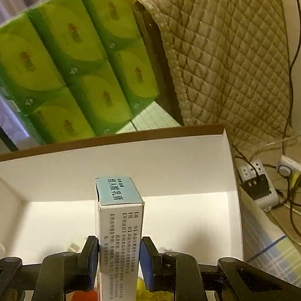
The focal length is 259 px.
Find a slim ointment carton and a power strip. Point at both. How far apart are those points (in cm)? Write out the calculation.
Slim ointment carton: pixel (119, 239), depth ≈ 11.5 cm
Power strip: pixel (269, 201), depth ≈ 57.5 cm
Difference in the image plane ≈ 38.1 cm
Depth difference = 57.5 − 11.5 = 46.0 cm
Distance = √(difference in the image plane² + depth difference²) = √(38.1² + 46.0²) = 59.7 cm
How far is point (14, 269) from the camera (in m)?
0.08
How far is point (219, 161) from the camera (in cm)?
27.3
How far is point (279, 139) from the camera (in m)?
0.72
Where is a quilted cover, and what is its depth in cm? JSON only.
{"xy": [219, 42], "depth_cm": 48.3}
